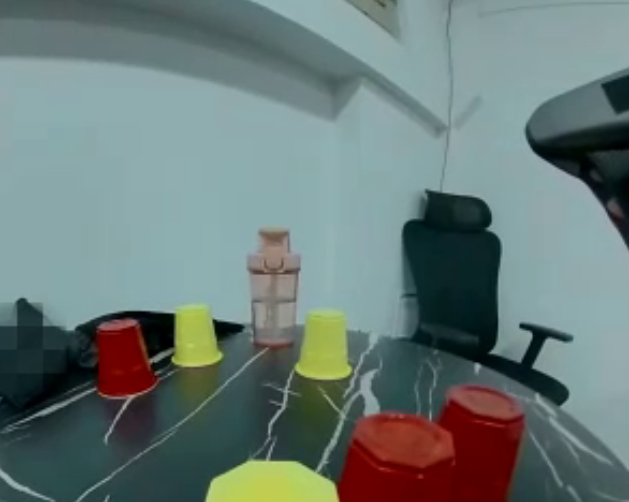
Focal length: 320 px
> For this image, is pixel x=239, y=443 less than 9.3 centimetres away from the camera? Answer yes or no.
no
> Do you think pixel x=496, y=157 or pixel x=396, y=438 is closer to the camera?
pixel x=396, y=438
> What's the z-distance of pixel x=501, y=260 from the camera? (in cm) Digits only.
146.2
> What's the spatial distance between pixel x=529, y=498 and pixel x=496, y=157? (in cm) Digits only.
159.8
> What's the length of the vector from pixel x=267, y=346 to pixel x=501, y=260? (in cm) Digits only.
134.7
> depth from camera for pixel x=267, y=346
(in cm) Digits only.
49.4
